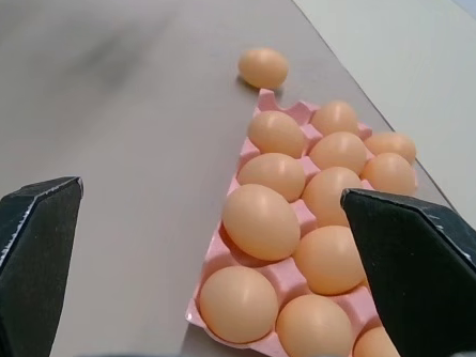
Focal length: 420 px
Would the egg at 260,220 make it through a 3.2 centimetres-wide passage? No.
